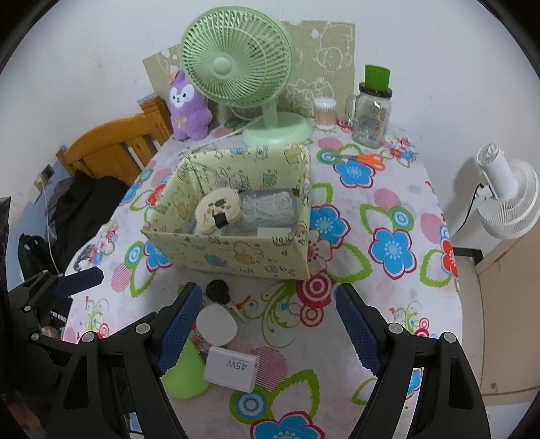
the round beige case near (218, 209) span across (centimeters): 7.3
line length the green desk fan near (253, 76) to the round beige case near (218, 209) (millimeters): 225
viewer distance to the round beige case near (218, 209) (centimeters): 29.6
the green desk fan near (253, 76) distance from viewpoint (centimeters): 26.8
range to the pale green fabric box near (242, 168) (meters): 0.304
